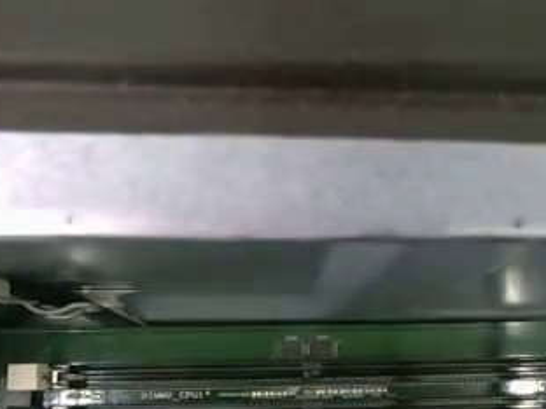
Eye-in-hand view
Q1. Please tell me whether point column 233, row 341 or point column 497, row 168 is farther from the camera.
A1. Looks like point column 233, row 341.

Q2. is point column 322, row 352 behind point column 536, row 49 depth-wise
Write 1 for yes and 0 for no.
A2. 1

Q3. What distance is point column 280, row 366 from the camera at?
A3. 7.4 inches, roughly.

Q4. Estimate depth: point column 417, row 341.
A4. Maybe 7.4 inches.

Q5. i need the depth for point column 230, row 394
A5. I'd say 7.3 inches.

